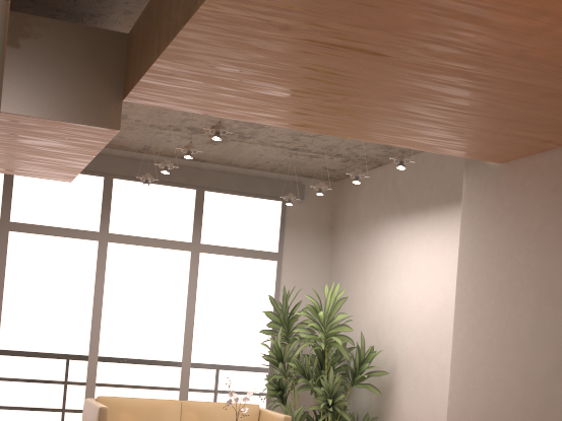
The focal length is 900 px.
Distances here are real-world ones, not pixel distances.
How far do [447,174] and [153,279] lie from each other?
3418 mm

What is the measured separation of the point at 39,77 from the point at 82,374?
4.91 meters

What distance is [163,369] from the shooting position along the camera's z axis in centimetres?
963

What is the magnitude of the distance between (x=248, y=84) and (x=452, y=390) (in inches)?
112

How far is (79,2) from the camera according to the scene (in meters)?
5.51

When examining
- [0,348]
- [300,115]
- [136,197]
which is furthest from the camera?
[136,197]

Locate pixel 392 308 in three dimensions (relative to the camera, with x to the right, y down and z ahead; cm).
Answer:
(111, 98, 886)

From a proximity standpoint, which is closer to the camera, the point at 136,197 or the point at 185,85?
the point at 185,85

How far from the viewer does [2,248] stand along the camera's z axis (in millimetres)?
9183

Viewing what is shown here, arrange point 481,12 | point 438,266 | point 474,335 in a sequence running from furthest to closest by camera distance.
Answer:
point 438,266, point 474,335, point 481,12

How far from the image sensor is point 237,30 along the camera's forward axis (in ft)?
13.1

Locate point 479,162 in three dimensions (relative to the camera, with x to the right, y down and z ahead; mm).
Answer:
(1401, -331, 6435)

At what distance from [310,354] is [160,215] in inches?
93.2

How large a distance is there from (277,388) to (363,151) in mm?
2658

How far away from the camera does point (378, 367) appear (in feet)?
29.4

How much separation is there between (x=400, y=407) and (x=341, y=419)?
679 millimetres

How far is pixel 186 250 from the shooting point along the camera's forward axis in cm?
987

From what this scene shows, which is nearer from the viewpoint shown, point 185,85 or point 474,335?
point 185,85

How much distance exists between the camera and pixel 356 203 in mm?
10012

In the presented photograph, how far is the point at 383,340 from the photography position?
8955 millimetres

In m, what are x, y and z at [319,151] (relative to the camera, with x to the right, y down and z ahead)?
(0.38, -0.58, 9.07)

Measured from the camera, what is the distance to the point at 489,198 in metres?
6.25
